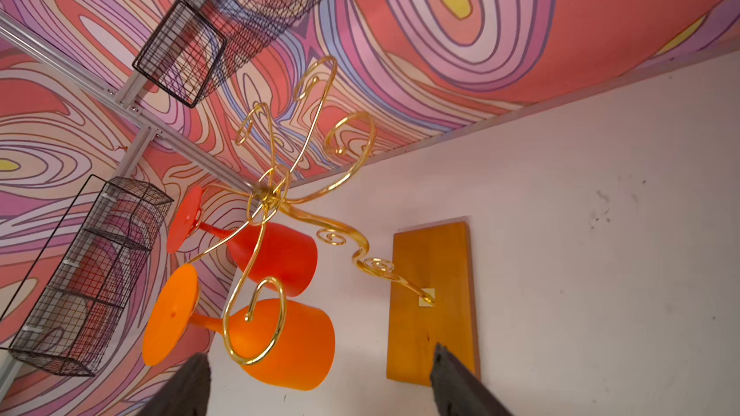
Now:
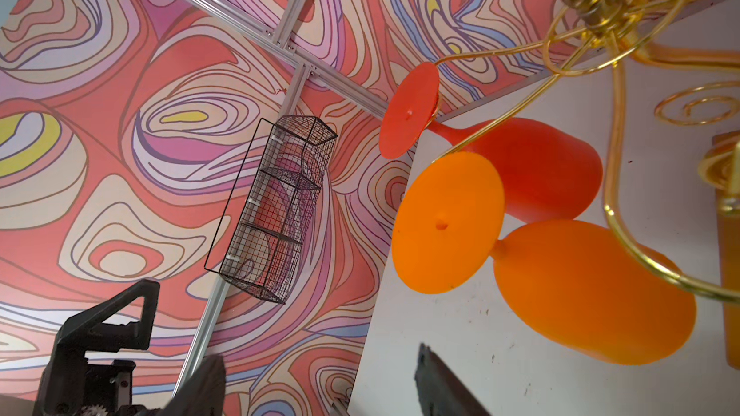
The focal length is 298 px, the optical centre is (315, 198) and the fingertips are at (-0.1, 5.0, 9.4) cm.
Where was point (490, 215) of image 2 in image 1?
[193, 309]
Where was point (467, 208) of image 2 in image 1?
[186, 303]
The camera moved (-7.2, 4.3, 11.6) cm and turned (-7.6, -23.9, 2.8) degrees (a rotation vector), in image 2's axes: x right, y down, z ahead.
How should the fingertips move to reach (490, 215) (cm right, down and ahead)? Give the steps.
In image 1: (193, 309)
Lens distortion: small
Corrected for the turn = (193, 309) rotated by (7.6, 23.9, -2.8) degrees = (330, 262)
Disparity in x = 330 - 490 = -160 px
Pixels from centre = 330 - 315 = 15 px
Depth = (focal length · move right - pixels from centre · move ahead) / disparity = (298 · (-7.2) - 15 · 11.6) / (-160) = (-2145.6 - 174) / (-160) = -2319.6 / (-160) = 14.5 cm
Right of the camera = (x - centre x) · depth / focal length = (490 - 315) · 14.5 / 298 = 8.5 cm
Down from the camera = (y - centre y) · depth / focal length = (215 - 198) · 14.5 / 298 = 0.8 cm
Offset = (right, down, depth) - fingertips = (8.5, 0.8, 14.5) - (-0.1, 5.0, 9.4) = (8.6, -4.2, 5.1) cm
Between the fingers? no
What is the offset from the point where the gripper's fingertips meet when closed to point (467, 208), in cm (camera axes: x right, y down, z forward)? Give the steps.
In image 1: (186, 303)
Lens distortion: small
Corrected for the turn = (186, 303) rotated by (7.6, 23.9, -2.8) degrees = (323, 256)
Disparity in x = 323 - 467 = -144 px
Pixels from centre = 323 - 315 = 8 px
Depth = (focal length · move right - pixels from centre · move ahead) / disparity = (298 · (-7.2) - 8 · 11.6) / (-144) = (-2145.6 - 92.8) / (-144) = -2238.4 / (-144) = 15.5 cm
Right of the camera = (x - centre x) · depth / focal length = (467 - 315) · 15.5 / 298 = 7.9 cm
Down from the camera = (y - centre y) · depth / focal length = (208 - 198) · 15.5 / 298 = 0.5 cm
Offset = (right, down, depth) - fingertips = (7.9, 0.5, 15.5) - (-0.1, 5.0, 9.4) = (8.0, -4.5, 6.1) cm
Between the fingers? no
